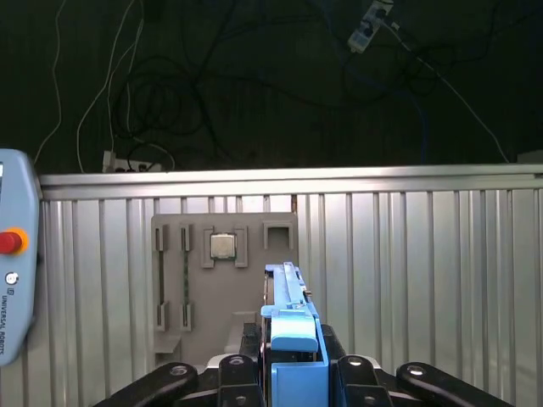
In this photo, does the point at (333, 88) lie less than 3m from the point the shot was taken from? yes
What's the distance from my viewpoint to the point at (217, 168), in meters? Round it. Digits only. 1.3
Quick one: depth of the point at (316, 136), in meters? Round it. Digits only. 1.3
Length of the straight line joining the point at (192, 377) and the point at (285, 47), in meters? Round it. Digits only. 1.4
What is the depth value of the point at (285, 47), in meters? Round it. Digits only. 1.3
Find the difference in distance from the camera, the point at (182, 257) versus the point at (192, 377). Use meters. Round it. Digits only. 0.4
